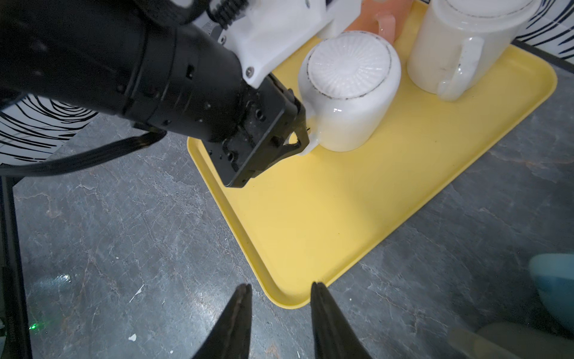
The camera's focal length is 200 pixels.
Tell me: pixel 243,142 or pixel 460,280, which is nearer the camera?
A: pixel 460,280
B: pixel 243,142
B
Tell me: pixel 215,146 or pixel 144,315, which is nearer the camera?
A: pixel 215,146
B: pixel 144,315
A
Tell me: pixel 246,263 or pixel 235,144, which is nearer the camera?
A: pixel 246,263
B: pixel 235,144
B
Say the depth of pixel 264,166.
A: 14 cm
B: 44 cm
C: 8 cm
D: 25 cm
A
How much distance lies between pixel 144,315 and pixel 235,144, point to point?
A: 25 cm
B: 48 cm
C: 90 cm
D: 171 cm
A
